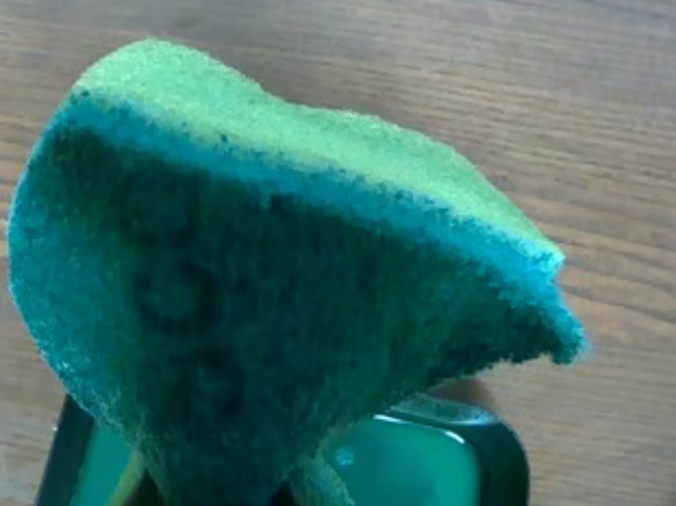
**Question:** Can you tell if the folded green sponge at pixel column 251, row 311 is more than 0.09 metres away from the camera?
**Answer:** No.

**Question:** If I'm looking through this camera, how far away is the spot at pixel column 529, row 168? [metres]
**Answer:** 0.390

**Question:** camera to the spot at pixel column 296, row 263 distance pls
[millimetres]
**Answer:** 71

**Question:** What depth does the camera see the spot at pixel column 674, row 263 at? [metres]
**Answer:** 0.386

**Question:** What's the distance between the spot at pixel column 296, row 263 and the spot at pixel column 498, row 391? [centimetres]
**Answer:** 29.3

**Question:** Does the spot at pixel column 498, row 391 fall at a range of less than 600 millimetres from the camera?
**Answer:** Yes.

